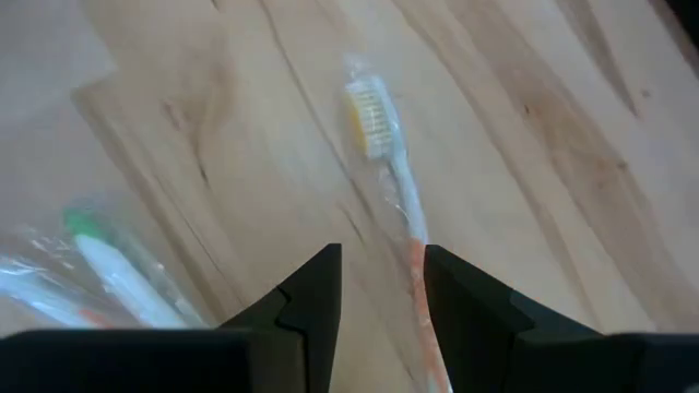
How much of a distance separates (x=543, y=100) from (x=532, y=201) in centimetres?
4.5

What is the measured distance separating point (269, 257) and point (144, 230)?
4.7 cm

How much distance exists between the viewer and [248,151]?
13.8 centimetres

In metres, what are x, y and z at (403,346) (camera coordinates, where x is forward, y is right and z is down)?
(0.138, 0.021, 0.059)

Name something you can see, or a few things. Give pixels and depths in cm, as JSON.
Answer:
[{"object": "plastic-wrapped orange-handled toothbrush", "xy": [394, 187], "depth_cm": 14.3}]

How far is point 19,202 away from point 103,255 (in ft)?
0.117

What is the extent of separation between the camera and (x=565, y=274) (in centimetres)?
14.8

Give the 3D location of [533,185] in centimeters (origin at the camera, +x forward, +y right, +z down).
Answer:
(15.0, 7.9, -0.5)

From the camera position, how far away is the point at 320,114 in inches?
5.60

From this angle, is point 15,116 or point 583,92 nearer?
point 15,116

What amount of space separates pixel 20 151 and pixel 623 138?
9.63 inches

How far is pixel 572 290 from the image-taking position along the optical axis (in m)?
0.148

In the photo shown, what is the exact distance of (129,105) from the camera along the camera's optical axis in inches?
5.28

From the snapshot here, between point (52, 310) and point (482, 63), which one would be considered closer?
point (52, 310)

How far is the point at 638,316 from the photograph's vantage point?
15.1 centimetres

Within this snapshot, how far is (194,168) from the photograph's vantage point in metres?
0.135

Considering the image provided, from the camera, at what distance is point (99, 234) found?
0.419ft
